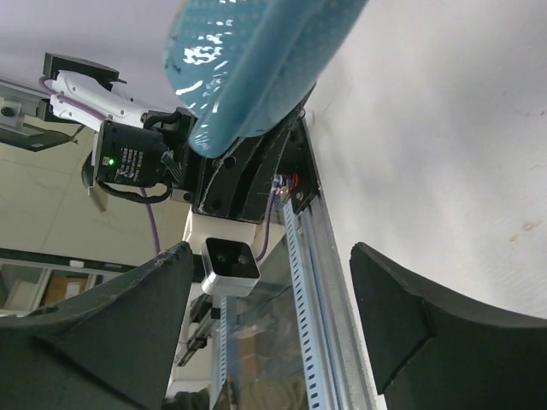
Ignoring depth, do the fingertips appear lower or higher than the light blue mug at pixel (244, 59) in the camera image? lower
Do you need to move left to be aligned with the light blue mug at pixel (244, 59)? yep
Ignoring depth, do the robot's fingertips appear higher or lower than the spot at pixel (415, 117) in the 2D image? lower
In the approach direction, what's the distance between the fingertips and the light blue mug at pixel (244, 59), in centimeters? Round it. 4 centimetres
